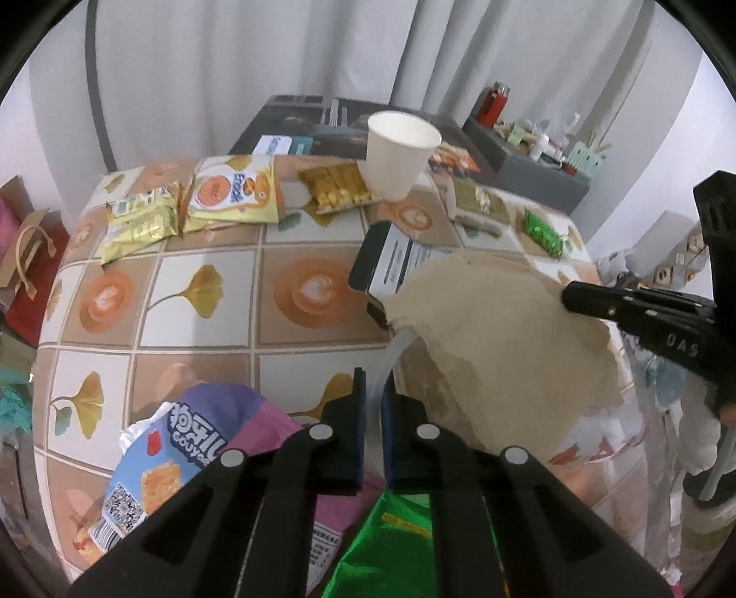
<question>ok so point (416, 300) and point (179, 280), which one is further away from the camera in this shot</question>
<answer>point (179, 280)</answer>
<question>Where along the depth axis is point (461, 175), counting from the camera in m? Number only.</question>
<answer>0.480</answer>
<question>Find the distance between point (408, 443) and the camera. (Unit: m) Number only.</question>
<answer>0.077</answer>
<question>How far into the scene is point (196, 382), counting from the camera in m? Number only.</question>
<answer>0.162</answer>
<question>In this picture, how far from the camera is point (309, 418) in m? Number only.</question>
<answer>0.169</answer>
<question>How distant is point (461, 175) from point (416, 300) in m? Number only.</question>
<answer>0.448</answer>
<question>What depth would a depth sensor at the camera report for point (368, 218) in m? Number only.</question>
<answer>0.276</answer>
